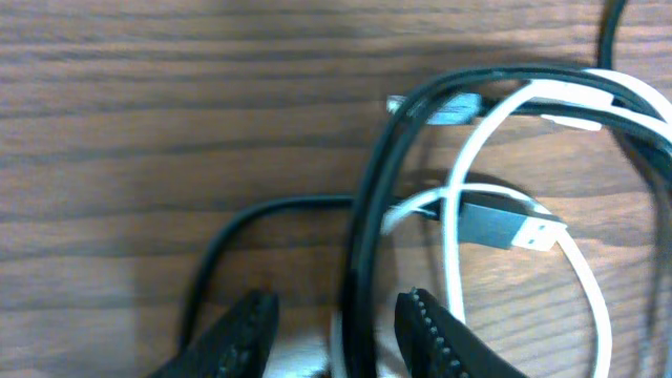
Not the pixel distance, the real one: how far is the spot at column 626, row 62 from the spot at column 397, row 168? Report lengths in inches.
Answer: 4.2
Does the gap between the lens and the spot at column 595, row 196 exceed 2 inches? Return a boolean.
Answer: true
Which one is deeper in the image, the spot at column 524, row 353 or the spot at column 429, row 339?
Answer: spot at column 524, row 353
